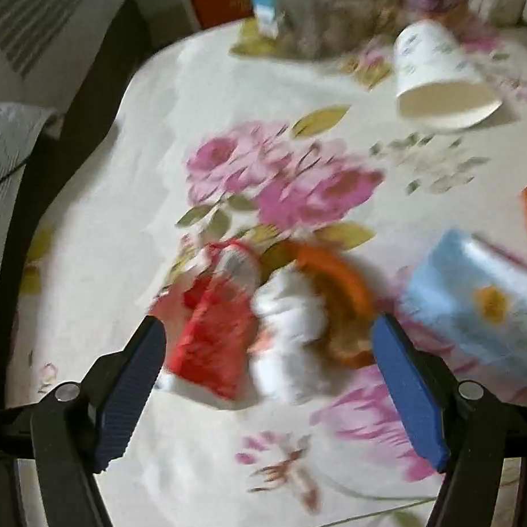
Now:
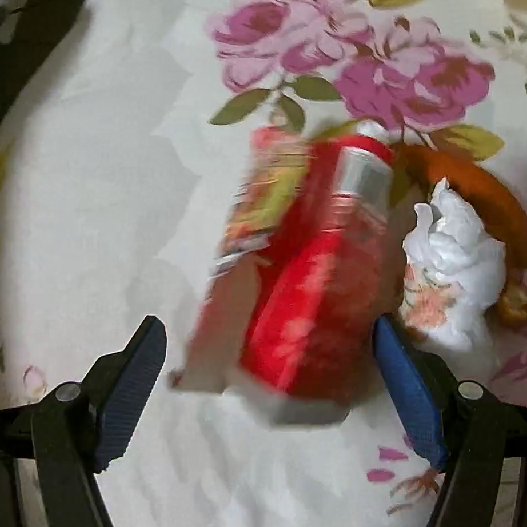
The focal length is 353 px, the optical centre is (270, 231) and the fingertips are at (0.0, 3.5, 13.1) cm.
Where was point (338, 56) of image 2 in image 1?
[262, 178]
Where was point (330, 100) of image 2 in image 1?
[249, 211]
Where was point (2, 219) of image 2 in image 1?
[44, 274]
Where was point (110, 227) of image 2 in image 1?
[110, 286]
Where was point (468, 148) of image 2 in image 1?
[339, 240]
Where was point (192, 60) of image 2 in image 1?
[172, 181]
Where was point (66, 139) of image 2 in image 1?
[89, 229]
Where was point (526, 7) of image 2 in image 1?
[425, 114]
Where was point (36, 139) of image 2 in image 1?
[70, 226]
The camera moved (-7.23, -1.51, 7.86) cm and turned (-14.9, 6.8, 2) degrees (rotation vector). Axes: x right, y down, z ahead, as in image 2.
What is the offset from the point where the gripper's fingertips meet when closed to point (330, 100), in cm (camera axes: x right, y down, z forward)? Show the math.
Match in image 1: (249, 211)
Lens distortion: small
Corrected for the turn = (249, 211) rotated by (14.9, -6.8, -2) degrees = (202, 116)
Disparity in x = 202 - 330 = -128 px
Pixels from centre = 202 - 270 = -68 px
Depth = (focal length * move right - pixels from centre * move ahead) / disparity = (353 * (-7.23) - (-68) * 7.86) / (-128) = (-2552.19 - (-534.48)) / (-128) = -2017.71 / (-128) = 15.8 cm
Right of the camera ≈ 2.9 cm
Down from the camera ≈ -6.2 cm
Offset = (right, down, depth) - fingertips = (2.9, -6.2, 15.8) - (0.0, 3.5, 13.1) = (2.9, -9.7, 2.7) cm
Is that point where the fingertips would close? no
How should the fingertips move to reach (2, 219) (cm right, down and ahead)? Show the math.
Match in image 1: (44, 274)
Lens distortion: too large to triangulate
Estimated depth ≈ 16.1 cm
Right of the camera ≈ -15.6 cm
Down from the camera ≈ -0.7 cm
Offset = (right, down, depth) - fingertips = (-15.6, -0.7, 16.1) - (0.0, 3.5, 13.1) = (-15.6, -4.2, 3.0) cm
Is that point where the fingertips would close? no
